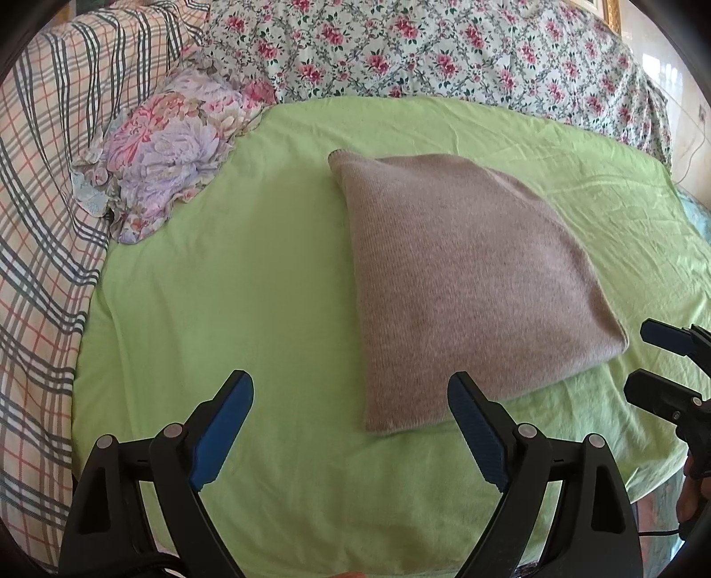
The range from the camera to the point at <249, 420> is 17.0 centimeters.
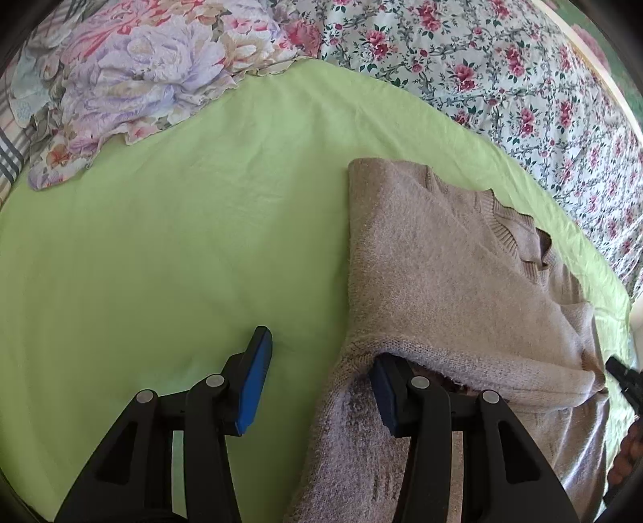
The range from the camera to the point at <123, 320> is 9.8 centimeters.
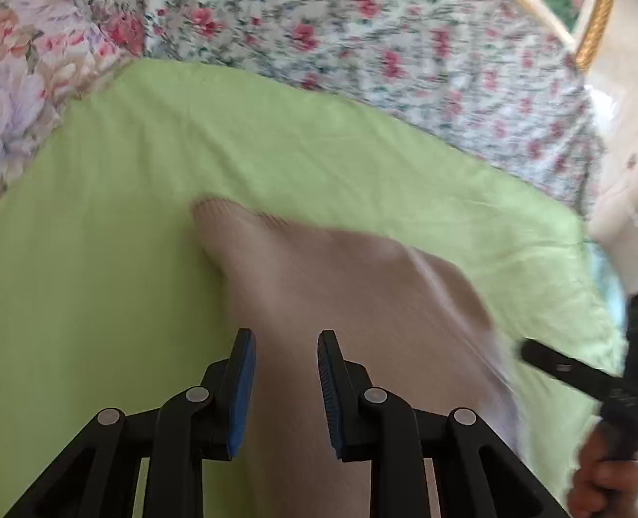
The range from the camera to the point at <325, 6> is 30.1 centimeters.
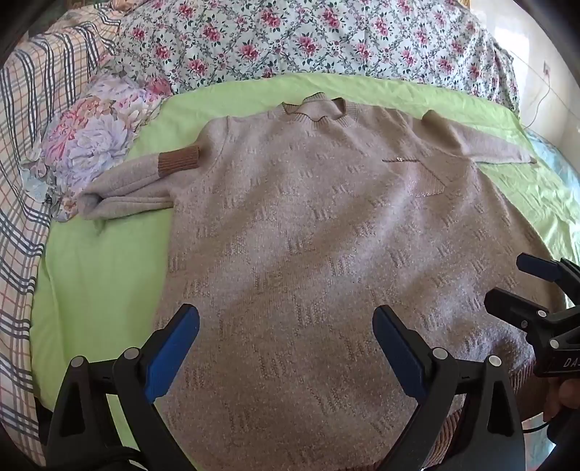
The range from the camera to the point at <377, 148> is 29.1 centimeters.
